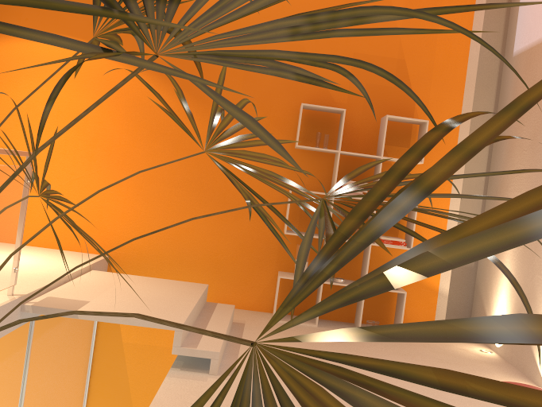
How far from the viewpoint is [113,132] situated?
6.80 metres

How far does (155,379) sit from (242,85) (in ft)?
9.61

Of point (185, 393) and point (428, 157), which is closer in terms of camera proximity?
point (185, 393)

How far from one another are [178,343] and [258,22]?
11.4ft

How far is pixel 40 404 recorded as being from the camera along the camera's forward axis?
544 centimetres

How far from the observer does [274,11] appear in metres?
6.74

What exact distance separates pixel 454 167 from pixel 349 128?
606 cm

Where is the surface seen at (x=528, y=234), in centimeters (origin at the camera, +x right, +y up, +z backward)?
(24, -3, -65)

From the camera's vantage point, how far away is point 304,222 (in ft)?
22.3

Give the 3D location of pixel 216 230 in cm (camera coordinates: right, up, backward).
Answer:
(-52, -25, -682)

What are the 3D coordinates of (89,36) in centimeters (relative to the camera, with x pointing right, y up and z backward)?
(-173, 160, -676)

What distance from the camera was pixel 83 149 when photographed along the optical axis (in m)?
6.80

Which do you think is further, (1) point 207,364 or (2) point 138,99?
(2) point 138,99

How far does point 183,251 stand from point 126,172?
928 millimetres

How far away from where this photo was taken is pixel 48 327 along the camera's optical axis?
5.33 meters

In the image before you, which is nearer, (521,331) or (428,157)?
(521,331)

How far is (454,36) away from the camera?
674 cm

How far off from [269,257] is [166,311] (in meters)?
2.09

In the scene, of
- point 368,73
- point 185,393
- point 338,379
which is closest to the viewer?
point 338,379

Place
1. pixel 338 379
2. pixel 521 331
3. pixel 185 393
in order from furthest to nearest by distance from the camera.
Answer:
pixel 185 393 → pixel 338 379 → pixel 521 331

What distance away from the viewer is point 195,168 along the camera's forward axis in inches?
268

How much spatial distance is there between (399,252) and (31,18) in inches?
164

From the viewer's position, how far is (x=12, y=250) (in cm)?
433
